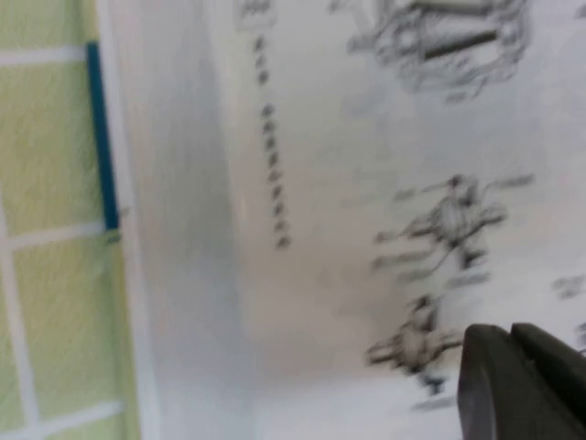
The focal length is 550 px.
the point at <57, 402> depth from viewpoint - 145 mm
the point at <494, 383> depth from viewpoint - 88 mm
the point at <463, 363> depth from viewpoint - 115 mm
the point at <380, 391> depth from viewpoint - 150 mm
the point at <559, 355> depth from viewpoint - 95 mm
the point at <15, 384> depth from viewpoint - 143 mm
